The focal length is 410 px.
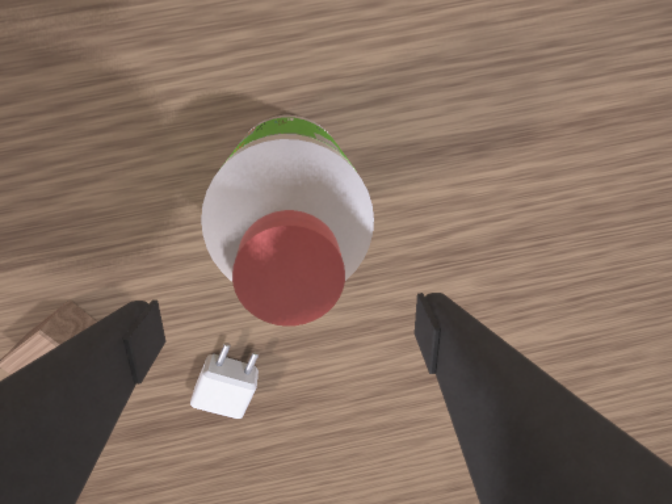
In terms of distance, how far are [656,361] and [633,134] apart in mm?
189

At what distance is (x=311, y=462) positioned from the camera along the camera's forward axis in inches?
12.74

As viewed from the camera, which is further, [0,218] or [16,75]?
[0,218]

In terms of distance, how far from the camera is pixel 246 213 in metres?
0.122

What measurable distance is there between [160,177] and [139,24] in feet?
0.245

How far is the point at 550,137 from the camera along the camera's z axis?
0.784 feet

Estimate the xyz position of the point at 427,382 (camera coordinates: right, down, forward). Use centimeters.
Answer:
(6.8, 9.7, 30.3)

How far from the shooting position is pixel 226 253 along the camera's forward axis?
132 mm

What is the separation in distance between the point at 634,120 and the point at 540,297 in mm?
123

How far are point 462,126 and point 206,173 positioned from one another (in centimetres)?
14.7

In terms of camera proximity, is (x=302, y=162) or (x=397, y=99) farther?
(x=397, y=99)

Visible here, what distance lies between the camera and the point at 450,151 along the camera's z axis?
236mm

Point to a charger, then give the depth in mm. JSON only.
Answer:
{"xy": [226, 385], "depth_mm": 256}

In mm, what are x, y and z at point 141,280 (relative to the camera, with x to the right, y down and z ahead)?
(-119, 17, 248)

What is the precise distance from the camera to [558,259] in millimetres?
273

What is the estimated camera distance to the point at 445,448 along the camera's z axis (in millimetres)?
333

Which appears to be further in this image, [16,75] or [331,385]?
[331,385]

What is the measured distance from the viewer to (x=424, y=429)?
0.322 metres

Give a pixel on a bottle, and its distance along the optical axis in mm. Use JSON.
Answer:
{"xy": [289, 242], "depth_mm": 104}
